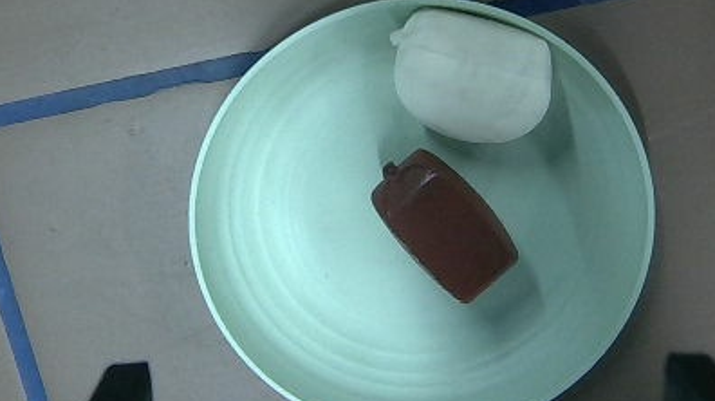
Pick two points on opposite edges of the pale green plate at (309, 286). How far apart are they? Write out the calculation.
Actual size ≈ 19.7 cm
Edge pixels: (192, 216), (652, 216)
Size in pixels = 652 - 192 = 460 px
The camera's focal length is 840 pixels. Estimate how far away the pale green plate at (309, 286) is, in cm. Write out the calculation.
Distance = focal length * actual size / size in pixels = 840 * 19.7 / 460 = 36.0 cm
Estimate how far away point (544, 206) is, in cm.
37.8
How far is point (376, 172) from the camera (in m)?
0.378
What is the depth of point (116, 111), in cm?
38.1
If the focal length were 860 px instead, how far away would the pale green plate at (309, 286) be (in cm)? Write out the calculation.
Distance = focal length * actual size / size in pixels = 860 * 19.7 / 460 = 36.8 cm
